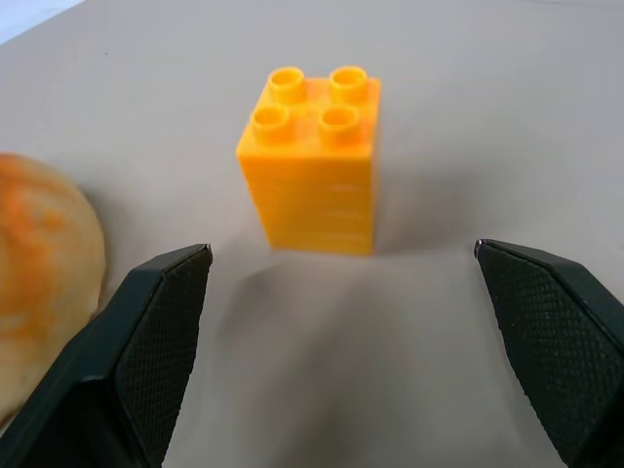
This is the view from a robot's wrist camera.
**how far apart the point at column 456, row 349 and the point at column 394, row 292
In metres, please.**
0.021 m

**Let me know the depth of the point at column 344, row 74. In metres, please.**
0.098 m

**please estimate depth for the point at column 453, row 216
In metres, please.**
0.120 m

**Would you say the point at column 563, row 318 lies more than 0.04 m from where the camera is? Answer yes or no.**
Yes

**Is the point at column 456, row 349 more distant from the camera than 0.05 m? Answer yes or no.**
Yes

